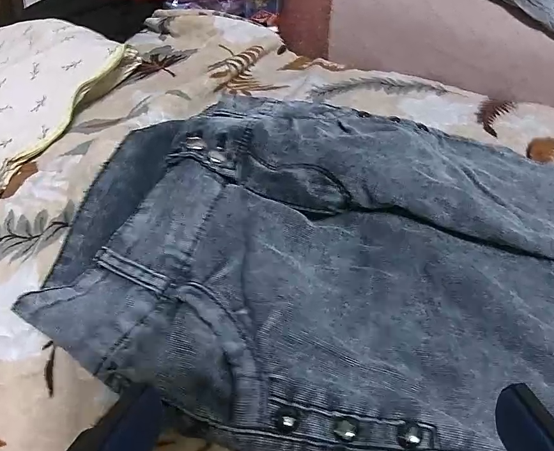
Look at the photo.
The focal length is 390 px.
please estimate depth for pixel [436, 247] I'd say 26.5 cm.
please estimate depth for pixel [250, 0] I'd say 60.6 cm.
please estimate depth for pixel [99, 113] I'd say 45.9 cm.
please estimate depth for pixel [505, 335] I'd say 22.1 cm.
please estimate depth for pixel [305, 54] I'd say 63.2 cm.
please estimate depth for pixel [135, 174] I'd say 29.4 cm.
